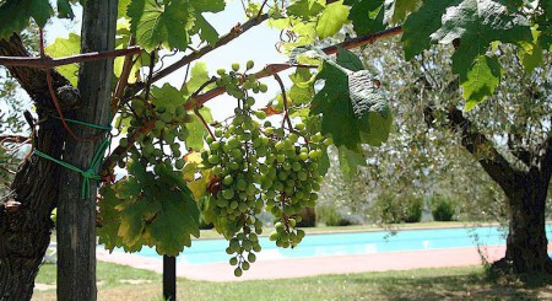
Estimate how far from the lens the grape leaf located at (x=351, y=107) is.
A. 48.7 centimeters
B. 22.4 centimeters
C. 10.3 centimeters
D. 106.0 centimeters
D
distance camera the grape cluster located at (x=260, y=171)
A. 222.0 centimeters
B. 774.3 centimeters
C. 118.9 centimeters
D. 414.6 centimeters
C
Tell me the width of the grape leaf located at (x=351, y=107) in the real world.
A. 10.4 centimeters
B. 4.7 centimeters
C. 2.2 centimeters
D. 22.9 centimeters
A
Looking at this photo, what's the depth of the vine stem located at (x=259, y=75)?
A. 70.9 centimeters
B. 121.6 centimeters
B
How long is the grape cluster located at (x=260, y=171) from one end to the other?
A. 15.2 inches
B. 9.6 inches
B
